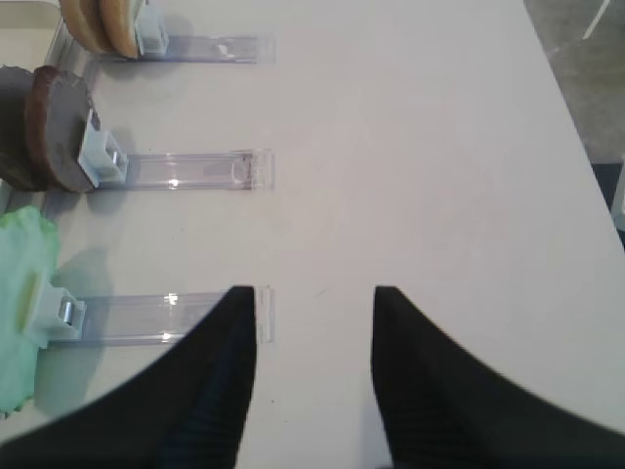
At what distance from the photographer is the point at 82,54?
45.7cm

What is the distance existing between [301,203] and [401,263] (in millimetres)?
91

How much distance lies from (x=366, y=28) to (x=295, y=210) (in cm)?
23.5

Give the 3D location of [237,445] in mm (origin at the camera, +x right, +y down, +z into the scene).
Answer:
(-16, 47, 101)

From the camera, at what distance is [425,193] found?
38.9cm

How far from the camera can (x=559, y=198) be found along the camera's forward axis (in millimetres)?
390

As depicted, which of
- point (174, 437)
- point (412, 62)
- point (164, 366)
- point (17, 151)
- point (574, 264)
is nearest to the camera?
point (174, 437)

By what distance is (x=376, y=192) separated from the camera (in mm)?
388

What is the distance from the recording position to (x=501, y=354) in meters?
0.324

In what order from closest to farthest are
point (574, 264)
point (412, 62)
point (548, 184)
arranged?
point (574, 264), point (548, 184), point (412, 62)

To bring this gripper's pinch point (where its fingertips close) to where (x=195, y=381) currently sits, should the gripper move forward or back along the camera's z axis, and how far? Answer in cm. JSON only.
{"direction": "back", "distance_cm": 4.7}

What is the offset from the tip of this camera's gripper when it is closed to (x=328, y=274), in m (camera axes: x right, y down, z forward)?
(0.010, 0.015, 0.227)

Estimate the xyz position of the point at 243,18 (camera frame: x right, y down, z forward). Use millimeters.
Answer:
(-75, -209, 498)

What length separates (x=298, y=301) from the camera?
13.29 inches

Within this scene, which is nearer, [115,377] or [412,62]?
[115,377]

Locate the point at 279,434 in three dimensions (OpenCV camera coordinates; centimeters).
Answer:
(-2.2, 13.2, 29.4)

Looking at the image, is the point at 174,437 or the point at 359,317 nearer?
the point at 174,437

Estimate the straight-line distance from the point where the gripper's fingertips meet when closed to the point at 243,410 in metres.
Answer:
0.029

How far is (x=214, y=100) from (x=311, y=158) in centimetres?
11.0

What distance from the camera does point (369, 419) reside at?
0.300 meters

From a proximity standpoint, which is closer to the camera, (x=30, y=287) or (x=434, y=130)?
(x=30, y=287)

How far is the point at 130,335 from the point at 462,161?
0.292m

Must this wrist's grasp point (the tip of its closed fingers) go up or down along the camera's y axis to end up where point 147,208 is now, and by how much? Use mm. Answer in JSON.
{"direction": "up", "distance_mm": 33}

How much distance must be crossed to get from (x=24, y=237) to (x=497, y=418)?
289mm

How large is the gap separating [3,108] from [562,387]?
420 millimetres

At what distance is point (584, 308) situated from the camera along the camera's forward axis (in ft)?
1.123

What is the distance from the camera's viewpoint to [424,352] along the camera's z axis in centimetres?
8.5
